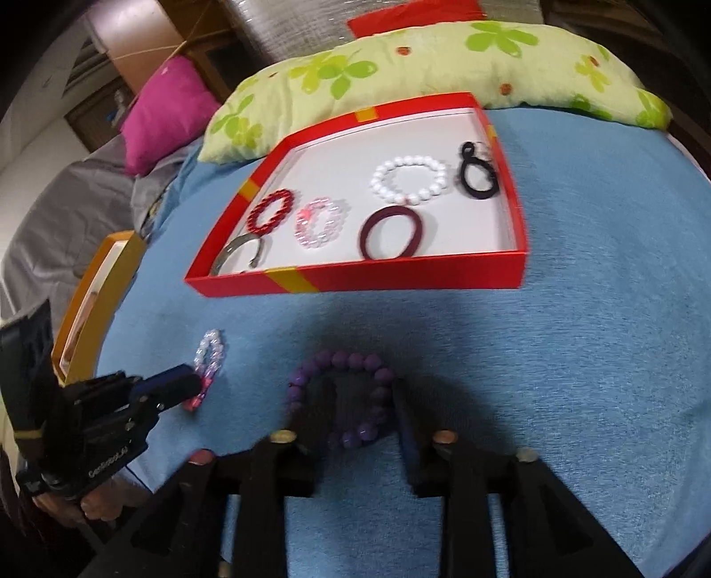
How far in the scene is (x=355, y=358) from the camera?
142 mm

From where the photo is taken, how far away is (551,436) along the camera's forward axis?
0.090 m

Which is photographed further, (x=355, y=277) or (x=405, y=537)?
(x=355, y=277)

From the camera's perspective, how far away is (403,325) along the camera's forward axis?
14.7 centimetres

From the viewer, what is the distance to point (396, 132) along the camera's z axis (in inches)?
10.29

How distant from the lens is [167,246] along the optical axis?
0.379 m

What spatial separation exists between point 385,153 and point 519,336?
0.715 ft

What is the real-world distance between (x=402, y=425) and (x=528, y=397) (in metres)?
0.064

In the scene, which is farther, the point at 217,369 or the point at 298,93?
the point at 298,93

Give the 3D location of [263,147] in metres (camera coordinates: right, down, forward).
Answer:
(-0.159, -0.274, 0.368)

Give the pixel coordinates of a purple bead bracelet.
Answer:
[342, 391]

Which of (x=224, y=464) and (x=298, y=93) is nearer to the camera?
(x=224, y=464)

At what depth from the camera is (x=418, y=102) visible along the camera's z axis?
252 mm

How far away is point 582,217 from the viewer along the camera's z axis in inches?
5.31

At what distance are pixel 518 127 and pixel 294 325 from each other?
30.5cm

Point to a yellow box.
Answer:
[97, 293]

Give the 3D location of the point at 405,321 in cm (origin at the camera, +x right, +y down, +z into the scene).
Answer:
(2.5, 0.4, 14.7)

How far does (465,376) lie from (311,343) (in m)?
0.091

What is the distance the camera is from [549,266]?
0.129 m
